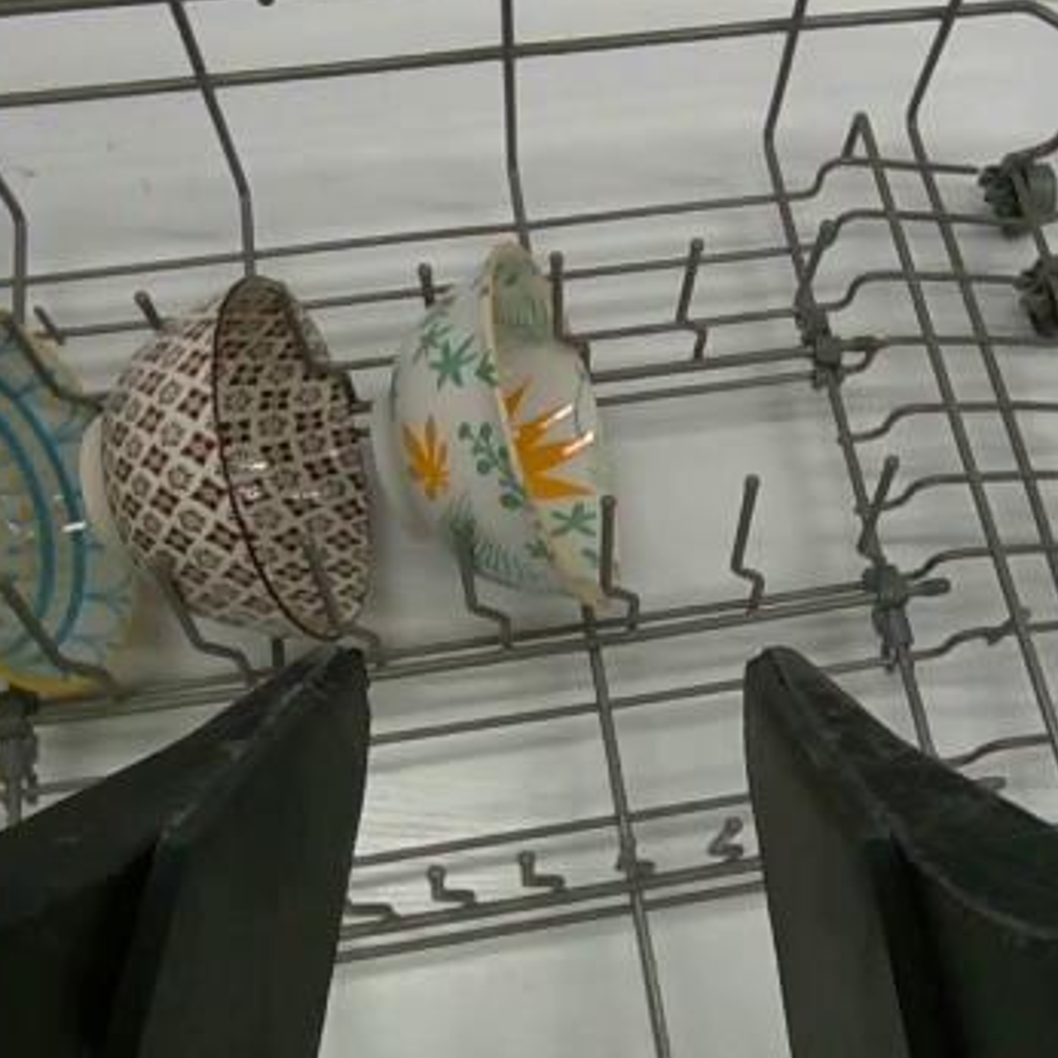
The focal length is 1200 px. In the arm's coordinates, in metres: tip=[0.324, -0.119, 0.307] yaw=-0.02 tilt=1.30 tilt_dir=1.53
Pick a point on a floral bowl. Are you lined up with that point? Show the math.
Floral bowl: pixel (490, 444)
Where the gripper would land, going straight down: (533, 909)
Gap right in the image ≈ -0.016 m
Gap up in the image ≈ 0.112 m
Image right, in the arm's axes = (cos(yaw), sin(yaw)) = (cos(-0.02), sin(-0.02)) = (1.000, -0.020)
Image up, in the arm's axes = (-sin(yaw), cos(yaw)) = (0.020, 1.000)
Move = gap right × image right + gap up × image up = -0.016 × (1.000, -0.020) + 0.112 × (0.020, 1.000) = (-0.014, 0.112) m
Target = tip + move = (0.324, -0.119) + (-0.014, 0.112) = (0.310, -0.007) m
Length of the move = √((-0.014)² + 0.112²) = 0.113 m
Lined up (within 0.02 m)? 0.113 ≥ 0.02, so no
